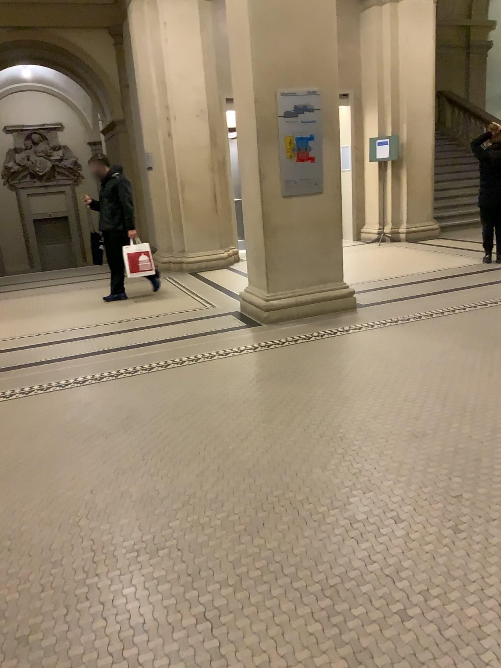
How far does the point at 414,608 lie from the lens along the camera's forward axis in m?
1.78

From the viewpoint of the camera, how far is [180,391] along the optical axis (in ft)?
12.4

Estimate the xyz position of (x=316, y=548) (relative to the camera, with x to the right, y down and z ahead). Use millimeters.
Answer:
(253, 843, 2107)

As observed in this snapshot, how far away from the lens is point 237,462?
2.78 metres

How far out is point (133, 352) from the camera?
472cm

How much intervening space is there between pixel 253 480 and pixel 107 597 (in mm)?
878

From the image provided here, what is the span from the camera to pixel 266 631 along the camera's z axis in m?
1.75

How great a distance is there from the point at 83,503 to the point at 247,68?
3.89 m

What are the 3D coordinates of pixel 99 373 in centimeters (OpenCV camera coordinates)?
(-116, 36, 426)

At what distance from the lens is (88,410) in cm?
359

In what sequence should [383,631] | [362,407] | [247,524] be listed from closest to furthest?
[383,631] → [247,524] → [362,407]

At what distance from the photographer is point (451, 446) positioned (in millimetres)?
2740

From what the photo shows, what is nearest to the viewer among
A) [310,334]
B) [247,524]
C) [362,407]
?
[247,524]

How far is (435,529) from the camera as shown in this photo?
215cm

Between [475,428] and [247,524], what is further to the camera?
[475,428]

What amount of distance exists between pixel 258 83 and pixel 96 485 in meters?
3.76

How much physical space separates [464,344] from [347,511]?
7.60 ft

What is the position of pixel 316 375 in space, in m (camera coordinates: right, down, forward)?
(0.46, 0.34, 3.83)

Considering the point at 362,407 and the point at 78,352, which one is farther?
the point at 78,352

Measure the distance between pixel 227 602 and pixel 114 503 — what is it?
83 cm

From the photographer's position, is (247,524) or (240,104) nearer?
(247,524)

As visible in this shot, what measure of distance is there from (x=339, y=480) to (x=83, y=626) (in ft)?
4.05

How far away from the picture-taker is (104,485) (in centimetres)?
266
